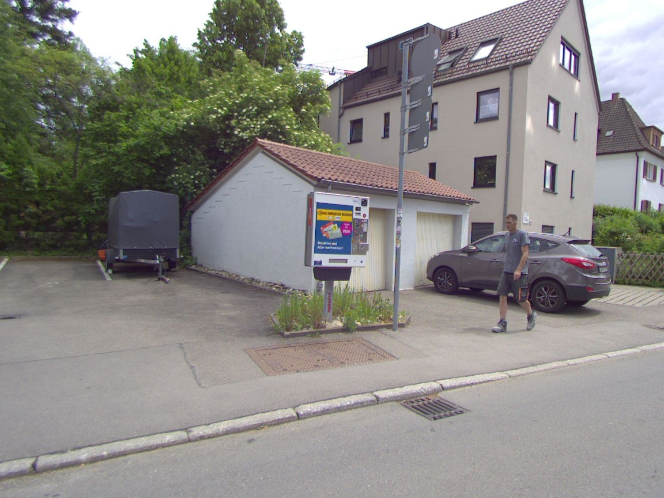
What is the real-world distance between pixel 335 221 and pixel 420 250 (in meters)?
6.86

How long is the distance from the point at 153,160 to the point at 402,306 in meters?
10.8

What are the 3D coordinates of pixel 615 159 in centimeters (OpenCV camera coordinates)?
(2215, -672, 3351)

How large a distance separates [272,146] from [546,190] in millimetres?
14462

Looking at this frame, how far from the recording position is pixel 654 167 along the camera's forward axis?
35.3 m

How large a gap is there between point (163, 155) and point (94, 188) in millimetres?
2372

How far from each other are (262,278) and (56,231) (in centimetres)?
913

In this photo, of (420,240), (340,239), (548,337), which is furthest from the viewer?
(420,240)

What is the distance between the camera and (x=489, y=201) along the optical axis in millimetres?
18540

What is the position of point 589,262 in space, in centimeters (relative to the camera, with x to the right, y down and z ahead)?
(545, 26, 909)

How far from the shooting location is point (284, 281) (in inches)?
395

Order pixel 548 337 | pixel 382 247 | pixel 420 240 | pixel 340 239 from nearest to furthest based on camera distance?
pixel 340 239
pixel 548 337
pixel 382 247
pixel 420 240

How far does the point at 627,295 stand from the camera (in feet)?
38.8

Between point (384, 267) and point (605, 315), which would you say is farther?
point (384, 267)

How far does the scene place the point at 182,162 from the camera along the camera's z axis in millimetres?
14125

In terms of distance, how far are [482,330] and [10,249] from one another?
530 inches

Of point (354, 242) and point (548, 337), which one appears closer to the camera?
point (354, 242)

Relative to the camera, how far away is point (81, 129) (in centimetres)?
1589

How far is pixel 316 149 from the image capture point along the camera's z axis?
12.8 m

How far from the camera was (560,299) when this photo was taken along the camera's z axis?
9.20 meters

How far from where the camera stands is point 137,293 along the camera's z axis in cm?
869

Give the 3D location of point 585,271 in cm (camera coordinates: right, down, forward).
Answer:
(531, 45, 901)

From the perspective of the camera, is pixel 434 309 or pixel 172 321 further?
pixel 434 309
